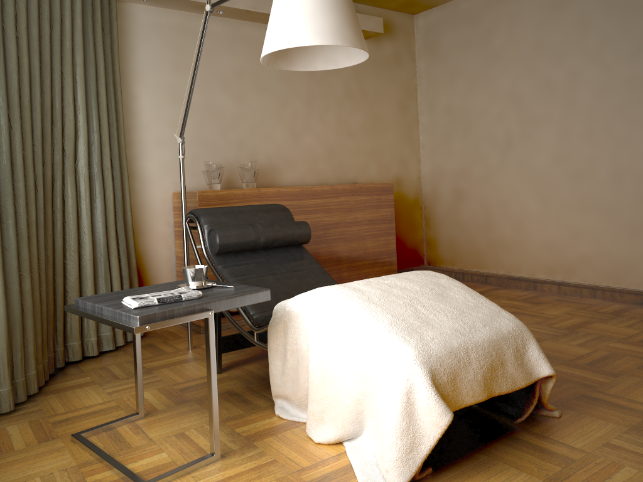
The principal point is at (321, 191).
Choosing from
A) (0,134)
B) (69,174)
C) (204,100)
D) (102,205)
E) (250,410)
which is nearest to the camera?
(250,410)

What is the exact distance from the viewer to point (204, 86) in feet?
13.1

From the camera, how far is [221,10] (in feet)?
12.9

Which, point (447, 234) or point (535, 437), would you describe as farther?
point (447, 234)

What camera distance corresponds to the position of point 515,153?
4.44 m

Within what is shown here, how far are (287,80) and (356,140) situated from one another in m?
0.84

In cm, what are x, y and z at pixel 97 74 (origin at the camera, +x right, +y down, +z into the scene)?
(-129, -67, 320)

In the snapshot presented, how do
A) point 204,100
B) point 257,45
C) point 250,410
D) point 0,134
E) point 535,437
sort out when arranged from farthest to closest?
point 257,45 > point 204,100 > point 0,134 > point 250,410 > point 535,437

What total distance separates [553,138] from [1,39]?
360 cm

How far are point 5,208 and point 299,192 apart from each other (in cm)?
195

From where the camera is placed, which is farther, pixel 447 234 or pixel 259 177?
pixel 447 234

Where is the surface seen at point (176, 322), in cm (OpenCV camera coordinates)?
(-45, 41, 173)

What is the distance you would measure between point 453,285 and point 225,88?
8.32 feet

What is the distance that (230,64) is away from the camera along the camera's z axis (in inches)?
162

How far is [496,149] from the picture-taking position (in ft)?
15.0

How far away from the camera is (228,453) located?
1866mm

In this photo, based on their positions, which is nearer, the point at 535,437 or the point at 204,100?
the point at 535,437

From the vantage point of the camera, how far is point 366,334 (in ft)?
5.85

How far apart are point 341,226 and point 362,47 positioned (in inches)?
83.7

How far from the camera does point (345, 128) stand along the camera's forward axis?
4732mm

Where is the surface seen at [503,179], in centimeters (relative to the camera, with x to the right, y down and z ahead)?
(149, -10, 454)

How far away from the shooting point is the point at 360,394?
1.83 m

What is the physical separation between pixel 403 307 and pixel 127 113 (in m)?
2.51
